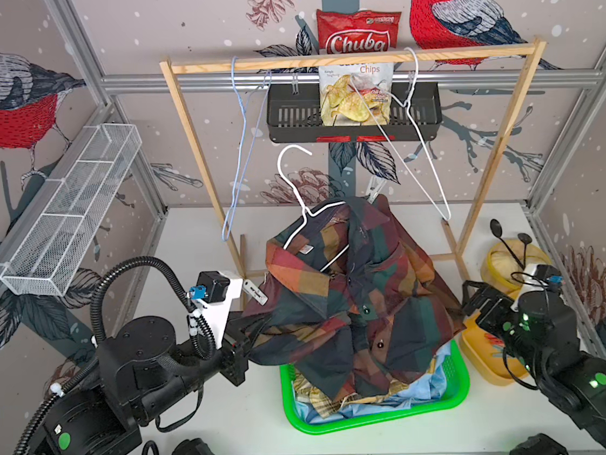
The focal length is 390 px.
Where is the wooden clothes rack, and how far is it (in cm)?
(230, 238), 94.3 cm
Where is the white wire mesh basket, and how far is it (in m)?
(58, 227), 0.763 m
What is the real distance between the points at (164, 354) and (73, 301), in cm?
62.6
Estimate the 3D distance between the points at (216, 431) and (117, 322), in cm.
43.2
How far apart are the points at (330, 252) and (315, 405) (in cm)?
31.7
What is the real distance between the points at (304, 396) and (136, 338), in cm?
46.1
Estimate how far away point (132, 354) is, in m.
0.387
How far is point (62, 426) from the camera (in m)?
0.397
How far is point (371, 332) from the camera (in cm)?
78.5
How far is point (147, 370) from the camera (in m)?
0.395
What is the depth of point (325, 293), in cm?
59.1
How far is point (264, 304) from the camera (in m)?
0.558
